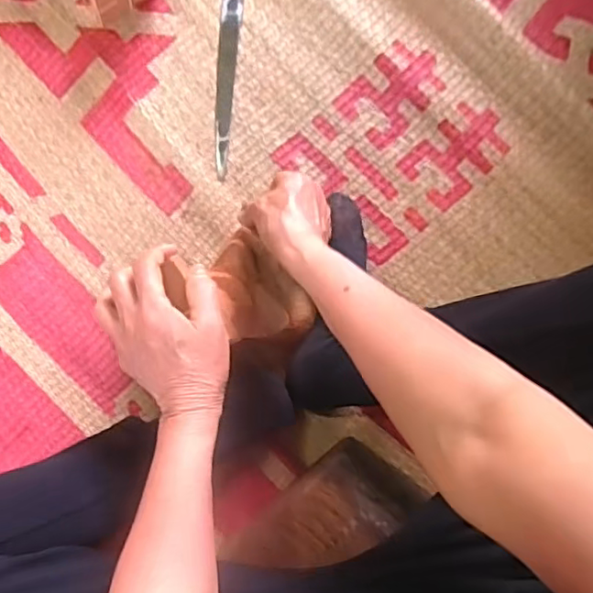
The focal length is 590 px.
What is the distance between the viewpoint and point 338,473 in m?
0.572

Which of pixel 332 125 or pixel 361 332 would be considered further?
pixel 332 125

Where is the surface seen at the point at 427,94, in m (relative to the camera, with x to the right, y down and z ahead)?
(0.129, -0.202, 0.648)

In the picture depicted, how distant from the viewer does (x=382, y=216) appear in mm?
645

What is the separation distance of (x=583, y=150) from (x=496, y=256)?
0.133 metres

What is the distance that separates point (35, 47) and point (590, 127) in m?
0.576

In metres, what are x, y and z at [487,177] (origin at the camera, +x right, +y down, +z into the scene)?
(0.190, -0.118, 0.650)

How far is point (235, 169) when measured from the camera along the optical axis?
63.6cm

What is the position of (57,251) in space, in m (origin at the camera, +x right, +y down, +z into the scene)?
(-0.262, -0.047, 0.620)

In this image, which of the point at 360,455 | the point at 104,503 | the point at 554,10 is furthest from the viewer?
the point at 554,10

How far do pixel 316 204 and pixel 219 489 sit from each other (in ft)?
1.036

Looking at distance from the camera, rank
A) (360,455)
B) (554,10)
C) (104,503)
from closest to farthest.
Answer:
(104,503)
(360,455)
(554,10)

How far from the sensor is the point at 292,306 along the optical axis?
1.922 feet

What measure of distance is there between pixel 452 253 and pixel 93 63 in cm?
42.6

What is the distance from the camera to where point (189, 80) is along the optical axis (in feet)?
2.088

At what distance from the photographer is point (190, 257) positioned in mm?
633

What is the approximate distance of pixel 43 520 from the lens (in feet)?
1.474

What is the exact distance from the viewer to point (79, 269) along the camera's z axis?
2.038 feet

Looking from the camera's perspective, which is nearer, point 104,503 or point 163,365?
point 163,365

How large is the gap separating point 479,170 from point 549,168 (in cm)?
7.1

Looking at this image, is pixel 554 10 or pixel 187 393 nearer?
pixel 187 393

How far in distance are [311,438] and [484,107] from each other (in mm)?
386

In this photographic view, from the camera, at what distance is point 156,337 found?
1.392 ft
